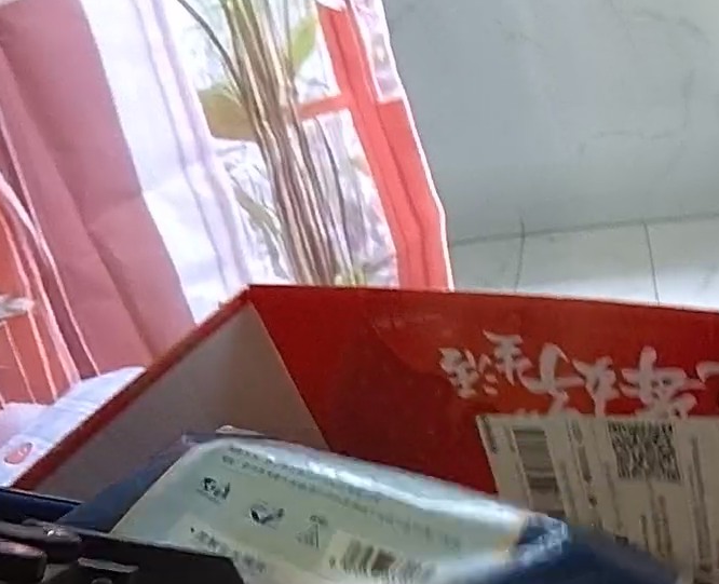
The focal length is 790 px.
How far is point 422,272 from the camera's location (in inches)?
39.22

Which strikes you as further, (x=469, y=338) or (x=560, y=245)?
(x=560, y=245)

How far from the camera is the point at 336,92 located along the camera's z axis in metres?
0.877

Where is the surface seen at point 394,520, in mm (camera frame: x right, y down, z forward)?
(7, 45, 156)

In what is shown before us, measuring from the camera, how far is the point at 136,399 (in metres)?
0.293

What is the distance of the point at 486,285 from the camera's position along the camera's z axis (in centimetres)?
182.8

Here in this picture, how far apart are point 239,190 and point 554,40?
126.6 cm

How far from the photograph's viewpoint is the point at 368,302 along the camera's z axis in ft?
1.018

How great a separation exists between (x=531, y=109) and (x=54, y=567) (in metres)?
1.886

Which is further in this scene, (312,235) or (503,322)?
(312,235)

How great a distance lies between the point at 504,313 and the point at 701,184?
5.757 feet

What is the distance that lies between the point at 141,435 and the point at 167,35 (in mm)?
511

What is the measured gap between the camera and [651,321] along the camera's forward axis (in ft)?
0.807

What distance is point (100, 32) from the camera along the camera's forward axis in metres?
0.642

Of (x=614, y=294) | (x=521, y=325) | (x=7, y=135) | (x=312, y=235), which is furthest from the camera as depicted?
(x=614, y=294)

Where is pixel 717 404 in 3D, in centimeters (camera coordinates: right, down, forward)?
(11.6, 3.3, 24.2)

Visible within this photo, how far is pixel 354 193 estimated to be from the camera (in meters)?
0.904

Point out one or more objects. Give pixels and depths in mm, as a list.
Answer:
- pale printed label [364,559]: 148 mm
